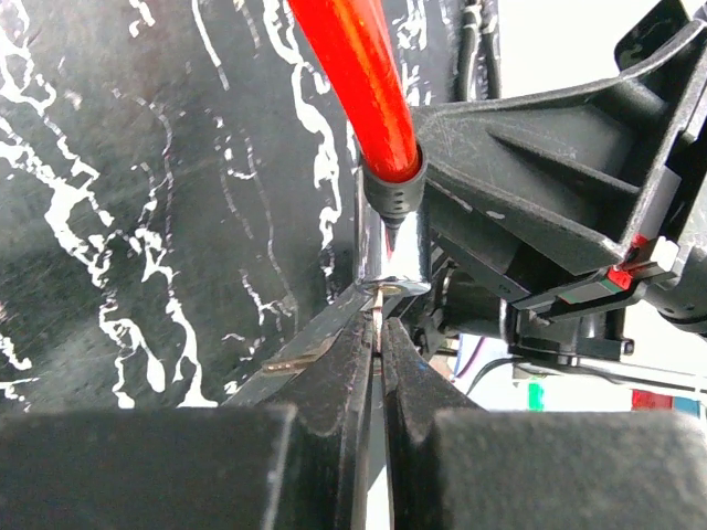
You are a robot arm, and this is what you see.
<question>Compute the norm of the vector from point (436, 438) to point (144, 85). Report lengths in millimetres. No need to be exact. Write numbers in words.</question>
<answer>one hundred eighty-two millimetres</answer>
<question>Who is nearer to the camera, point (675, 466) or point (263, 251)?</question>
<answer>point (675, 466)</answer>
<question>Find the real distance, not the image one, between point (683, 46) and point (263, 251). Report lengths in millimetres. No need to be exact. Write numbers in words.</question>
<answer>one hundred eighty-eight millimetres</answer>
<question>Looking at this photo, what's the depth of point (436, 438)? Report lengths in millimetres. No need to be exact. Write numbers in words.</question>
<answer>thirty-four millimetres</answer>
<question>Distance of point (267, 192) from the lens? Report lengths in millimetres. No need to be exact. Write numbers in words.</question>
<answer>two hundred thirty-six millimetres</answer>
<question>Work out how far point (675, 466) is from point (267, 192). Report lengths in millimetres. No need to be exact. Write numbers in words.</question>
<answer>two hundred twenty-one millimetres</answer>
<question>Range to point (683, 46)? Report lengths in millimetres. No need to be exact. Write numbers in words.</question>
<answer>one hundred fifty-five millimetres</answer>
<question>What's the distance to point (520, 116) from the camera position? Report lengths in millimetres. No need to be exact. Write numbers in words.</question>
<answer>one hundred fifty millimetres</answer>
